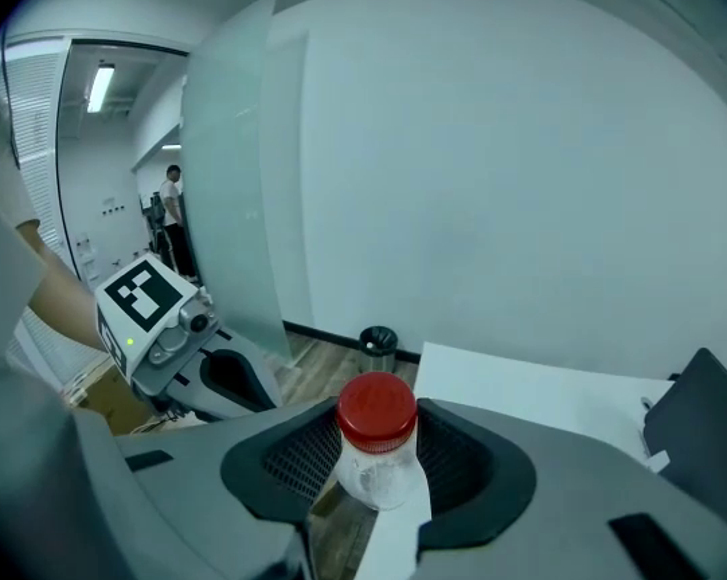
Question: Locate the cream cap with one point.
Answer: cream cap not found

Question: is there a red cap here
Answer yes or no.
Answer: yes

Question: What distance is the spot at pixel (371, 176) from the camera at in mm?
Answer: about 987 millimeters

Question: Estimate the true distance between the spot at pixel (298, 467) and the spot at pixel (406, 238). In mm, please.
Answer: about 1085 millimeters

